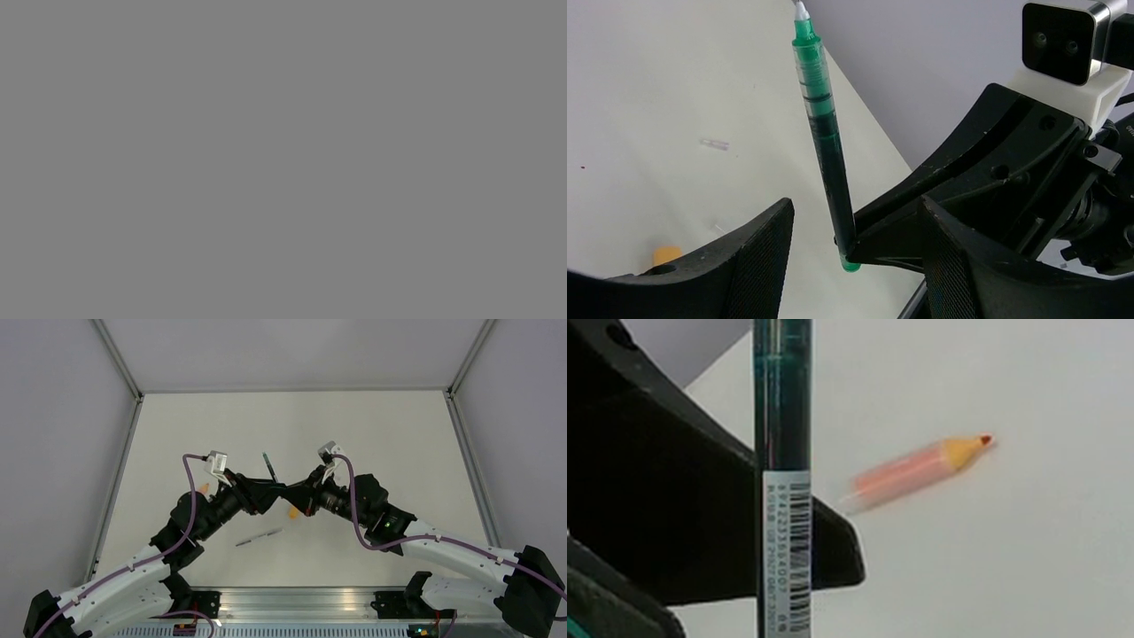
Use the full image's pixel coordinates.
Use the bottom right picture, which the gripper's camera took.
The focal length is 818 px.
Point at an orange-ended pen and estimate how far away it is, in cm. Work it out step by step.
Pixel: (922, 467)
Endpoints: (843, 501), (993, 439)
Span in pixels = sqrt((993 - 843)^2 + (501 - 439)^2) = 162 px
Actual span ≈ 9.8 cm
Distance from the camera = focal length * actual span / span in pixels = 818 * 9.8 / 162 = 49.5 cm
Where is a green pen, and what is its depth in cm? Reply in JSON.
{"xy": [784, 390], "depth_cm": 13.2}
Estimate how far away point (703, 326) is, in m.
0.74
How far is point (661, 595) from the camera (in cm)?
18.9
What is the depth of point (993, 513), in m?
0.46
